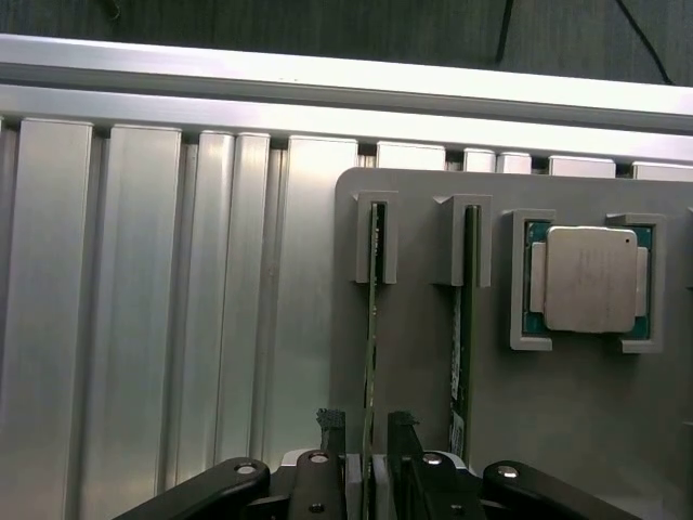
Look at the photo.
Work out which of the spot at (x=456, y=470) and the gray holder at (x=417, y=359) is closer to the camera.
The spot at (x=456, y=470).
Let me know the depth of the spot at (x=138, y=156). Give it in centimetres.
18.7 centimetres.
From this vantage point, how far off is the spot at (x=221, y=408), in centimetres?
18.6 centimetres.
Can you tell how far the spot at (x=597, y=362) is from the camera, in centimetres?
18.6 centimetres.
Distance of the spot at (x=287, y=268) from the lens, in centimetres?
18.8 centimetres.
